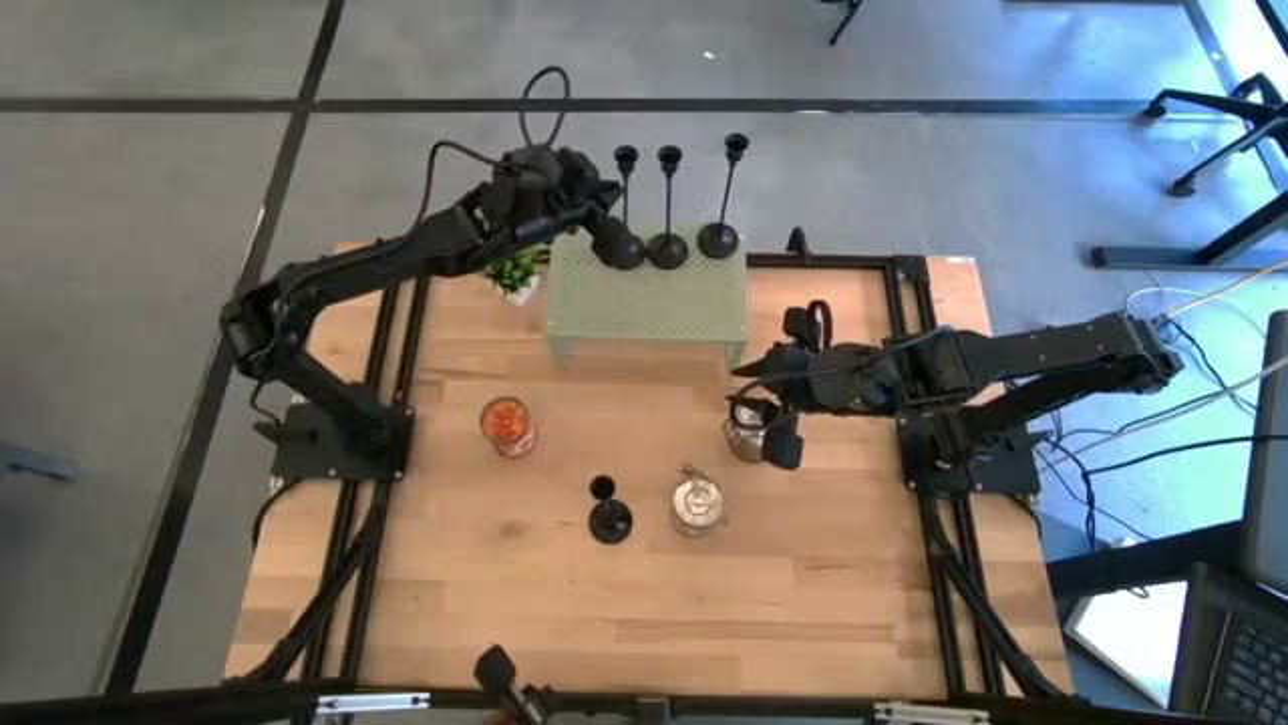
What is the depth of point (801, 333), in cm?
75.0
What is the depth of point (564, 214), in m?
0.802
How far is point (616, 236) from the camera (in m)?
0.809
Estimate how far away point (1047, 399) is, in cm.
79.5
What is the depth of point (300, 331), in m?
0.689
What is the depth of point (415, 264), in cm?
72.4
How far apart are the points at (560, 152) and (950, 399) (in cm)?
52.5
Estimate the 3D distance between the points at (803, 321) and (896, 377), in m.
0.147
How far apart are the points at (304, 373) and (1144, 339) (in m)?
0.959
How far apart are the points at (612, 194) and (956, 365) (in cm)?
48.4
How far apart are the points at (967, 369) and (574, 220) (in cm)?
49.0
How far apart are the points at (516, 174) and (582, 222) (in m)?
0.150
